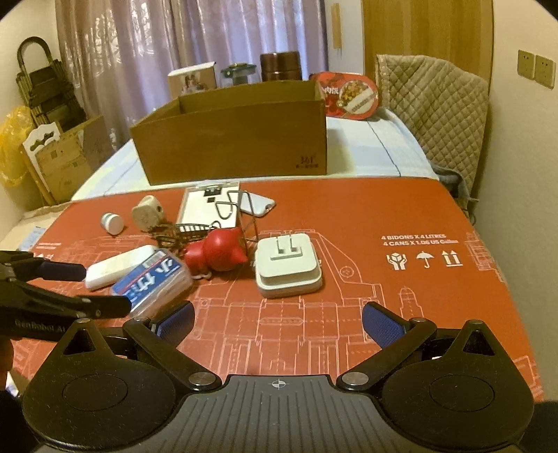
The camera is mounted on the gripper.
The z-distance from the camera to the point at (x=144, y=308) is nine inches.
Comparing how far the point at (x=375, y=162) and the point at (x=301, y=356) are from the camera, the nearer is the point at (x=301, y=356).
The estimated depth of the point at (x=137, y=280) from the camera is nine inches.
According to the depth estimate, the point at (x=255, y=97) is twenty inches from the camera.
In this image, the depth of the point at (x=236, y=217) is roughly fourteen inches.
